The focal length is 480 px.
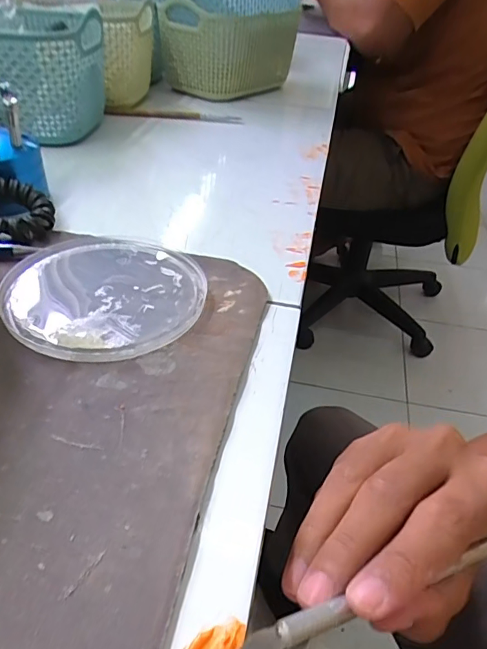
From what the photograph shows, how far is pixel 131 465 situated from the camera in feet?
0.569

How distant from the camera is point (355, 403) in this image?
1.316 metres

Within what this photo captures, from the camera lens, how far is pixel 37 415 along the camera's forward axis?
0.188 m

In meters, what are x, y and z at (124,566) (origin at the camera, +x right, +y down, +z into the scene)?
(-0.037, 0.076, 0.144)

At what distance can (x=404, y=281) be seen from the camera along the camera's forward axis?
64.36 inches

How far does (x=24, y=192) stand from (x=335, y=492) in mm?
259

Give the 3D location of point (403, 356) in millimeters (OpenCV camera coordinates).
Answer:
(467, 99, 1412)

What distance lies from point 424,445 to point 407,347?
4.253 feet

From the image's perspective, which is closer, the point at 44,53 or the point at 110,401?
the point at 110,401

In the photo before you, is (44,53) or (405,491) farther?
(44,53)

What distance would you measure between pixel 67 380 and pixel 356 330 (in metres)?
1.315

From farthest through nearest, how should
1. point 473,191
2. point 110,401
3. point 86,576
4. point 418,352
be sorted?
1. point 418,352
2. point 473,191
3. point 110,401
4. point 86,576

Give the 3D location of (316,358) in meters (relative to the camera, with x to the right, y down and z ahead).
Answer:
(0.208, 0.099, 1.365)

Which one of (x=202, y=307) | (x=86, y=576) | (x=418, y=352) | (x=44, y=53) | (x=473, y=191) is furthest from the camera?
(x=418, y=352)

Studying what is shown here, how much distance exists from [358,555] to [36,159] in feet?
1.041

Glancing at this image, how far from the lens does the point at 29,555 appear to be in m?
0.144

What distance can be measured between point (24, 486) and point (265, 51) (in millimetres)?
566

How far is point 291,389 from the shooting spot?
1.303 meters

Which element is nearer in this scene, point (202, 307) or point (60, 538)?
point (60, 538)

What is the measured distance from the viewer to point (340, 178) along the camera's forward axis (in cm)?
116.6

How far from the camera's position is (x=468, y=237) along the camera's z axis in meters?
1.178

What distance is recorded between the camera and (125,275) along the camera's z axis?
26.5 cm

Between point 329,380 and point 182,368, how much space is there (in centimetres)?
114.8
